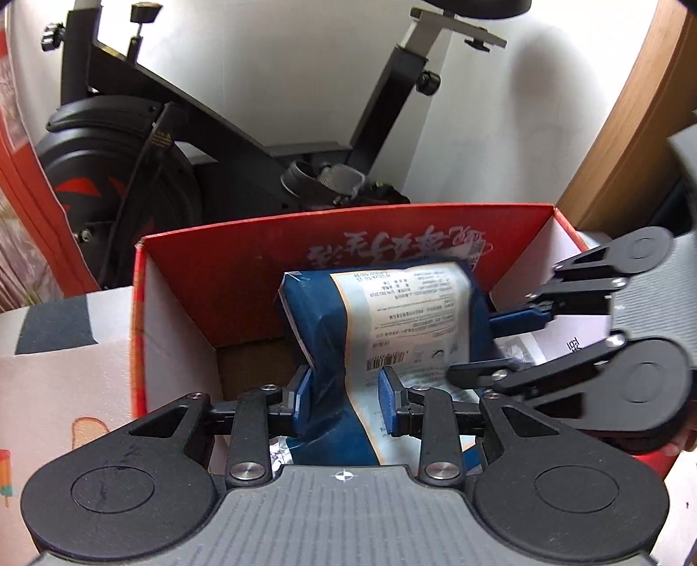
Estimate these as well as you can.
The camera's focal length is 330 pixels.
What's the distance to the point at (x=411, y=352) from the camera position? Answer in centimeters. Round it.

Roughly 17 cm

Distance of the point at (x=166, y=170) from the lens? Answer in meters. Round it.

Roughly 0.53 m

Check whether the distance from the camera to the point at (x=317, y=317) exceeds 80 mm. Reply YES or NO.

YES

